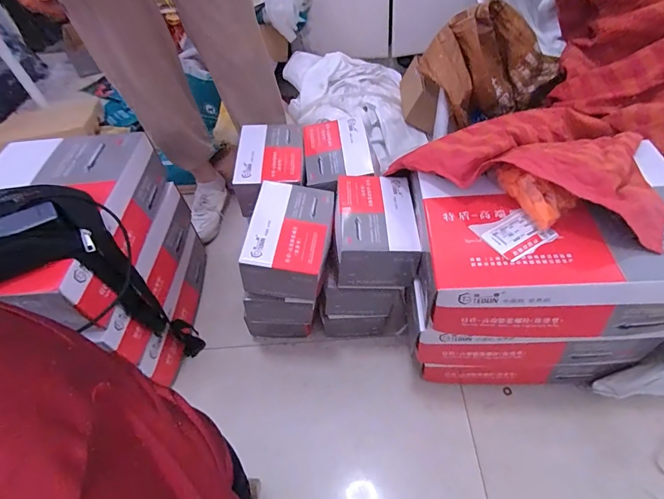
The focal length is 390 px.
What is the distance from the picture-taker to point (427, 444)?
0.737 m

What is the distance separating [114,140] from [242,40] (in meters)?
0.330

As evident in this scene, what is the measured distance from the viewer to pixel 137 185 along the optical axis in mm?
735

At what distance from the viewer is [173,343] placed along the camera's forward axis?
33.89 inches

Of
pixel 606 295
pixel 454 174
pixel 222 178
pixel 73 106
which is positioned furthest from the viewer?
pixel 73 106

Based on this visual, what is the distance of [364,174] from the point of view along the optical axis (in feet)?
2.359

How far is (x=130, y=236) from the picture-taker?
2.304 ft

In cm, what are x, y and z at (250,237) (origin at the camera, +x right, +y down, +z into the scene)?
(-13.4, -2.0, 63.9)

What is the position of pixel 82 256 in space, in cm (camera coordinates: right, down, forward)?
(-37.1, 1.0, 58.7)

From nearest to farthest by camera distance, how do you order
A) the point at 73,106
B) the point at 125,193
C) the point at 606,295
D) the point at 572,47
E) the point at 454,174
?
the point at 606,295 → the point at 454,174 → the point at 125,193 → the point at 572,47 → the point at 73,106

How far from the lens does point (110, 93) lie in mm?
1520

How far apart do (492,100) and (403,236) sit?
0.455 m

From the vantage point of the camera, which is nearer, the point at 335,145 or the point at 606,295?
the point at 606,295

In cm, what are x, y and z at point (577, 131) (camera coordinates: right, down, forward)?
(43.0, -20.7, 66.0)

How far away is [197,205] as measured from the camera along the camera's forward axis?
110.0 cm

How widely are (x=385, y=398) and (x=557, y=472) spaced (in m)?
0.329

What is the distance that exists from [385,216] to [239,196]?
29.1 cm

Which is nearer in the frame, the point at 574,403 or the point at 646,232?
the point at 646,232

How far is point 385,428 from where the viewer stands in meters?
0.764

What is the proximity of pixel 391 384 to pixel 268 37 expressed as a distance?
1132 mm

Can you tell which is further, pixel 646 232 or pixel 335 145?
pixel 335 145

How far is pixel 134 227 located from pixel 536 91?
88.1cm

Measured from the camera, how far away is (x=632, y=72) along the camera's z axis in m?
0.661
